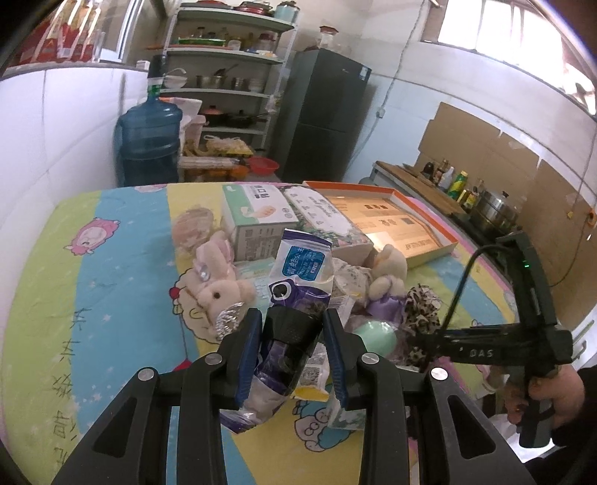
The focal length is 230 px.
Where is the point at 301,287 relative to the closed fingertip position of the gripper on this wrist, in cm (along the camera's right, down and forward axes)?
(0.4, -1.7, -0.4)

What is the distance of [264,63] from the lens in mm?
1596

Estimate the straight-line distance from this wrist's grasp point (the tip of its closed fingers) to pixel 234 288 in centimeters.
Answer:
6.9

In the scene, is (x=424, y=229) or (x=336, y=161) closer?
(x=424, y=229)

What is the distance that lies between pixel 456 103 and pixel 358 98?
906 mm

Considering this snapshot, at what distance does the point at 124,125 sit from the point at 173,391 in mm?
949

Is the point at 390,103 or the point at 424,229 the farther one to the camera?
the point at 390,103

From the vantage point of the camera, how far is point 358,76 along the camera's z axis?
4.925ft

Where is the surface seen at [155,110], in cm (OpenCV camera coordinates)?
(-52.6, -54.8, 62.2)

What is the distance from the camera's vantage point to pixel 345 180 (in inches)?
93.40

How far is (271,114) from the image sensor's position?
5.566ft

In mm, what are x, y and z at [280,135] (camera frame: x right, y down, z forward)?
(-131, -1141, 1991)

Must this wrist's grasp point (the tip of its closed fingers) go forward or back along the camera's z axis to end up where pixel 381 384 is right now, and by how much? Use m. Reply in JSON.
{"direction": "back", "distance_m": 0.067}

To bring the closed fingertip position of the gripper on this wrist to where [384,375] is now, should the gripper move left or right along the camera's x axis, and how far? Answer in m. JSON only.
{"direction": "right", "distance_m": 0.032}

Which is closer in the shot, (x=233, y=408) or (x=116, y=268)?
(x=233, y=408)

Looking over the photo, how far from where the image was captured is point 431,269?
363 mm

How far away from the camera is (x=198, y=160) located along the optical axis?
2.905 feet

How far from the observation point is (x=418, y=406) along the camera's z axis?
62 mm

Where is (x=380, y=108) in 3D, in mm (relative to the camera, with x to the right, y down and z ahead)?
(809, -1389, 1750)

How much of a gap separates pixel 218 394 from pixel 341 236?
0.212m

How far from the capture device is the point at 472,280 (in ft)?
1.258

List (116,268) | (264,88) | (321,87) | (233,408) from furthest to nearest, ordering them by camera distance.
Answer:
(264,88) > (321,87) > (116,268) > (233,408)

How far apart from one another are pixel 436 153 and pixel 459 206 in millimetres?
484

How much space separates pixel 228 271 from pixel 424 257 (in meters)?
0.317

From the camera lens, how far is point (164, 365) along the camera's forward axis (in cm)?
15.1

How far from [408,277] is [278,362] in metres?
0.290

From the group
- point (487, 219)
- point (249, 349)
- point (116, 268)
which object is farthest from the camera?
point (487, 219)
